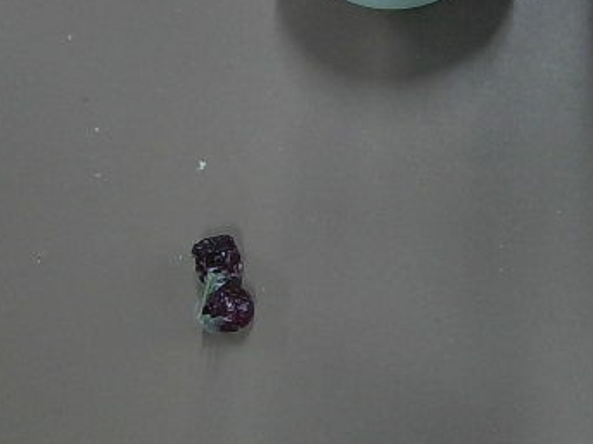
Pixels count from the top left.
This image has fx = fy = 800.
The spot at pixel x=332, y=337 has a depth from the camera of 0.414 m.
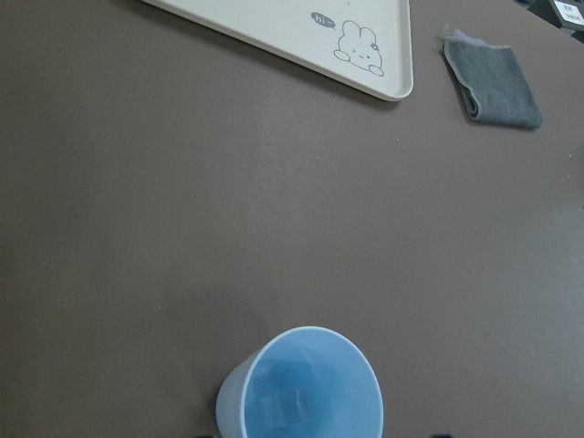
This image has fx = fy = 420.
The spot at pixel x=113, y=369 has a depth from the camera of 0.246 m.
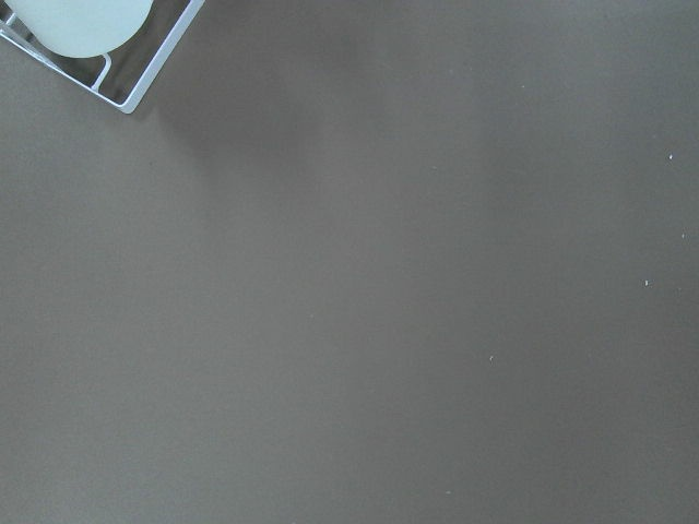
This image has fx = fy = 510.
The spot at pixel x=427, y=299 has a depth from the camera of 0.373 m.
